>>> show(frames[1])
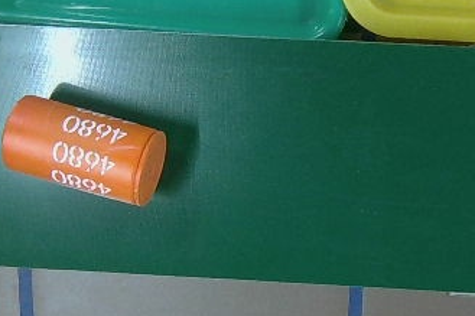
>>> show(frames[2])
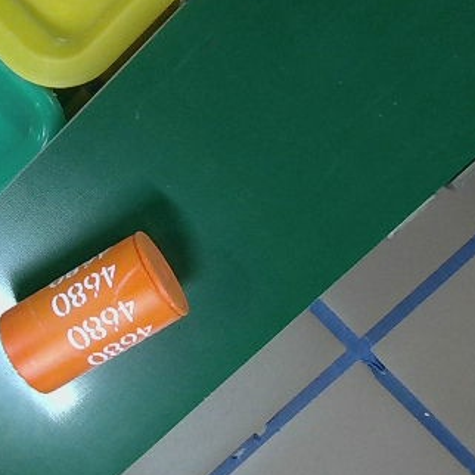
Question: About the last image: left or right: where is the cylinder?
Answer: left

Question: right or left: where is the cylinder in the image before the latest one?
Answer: left

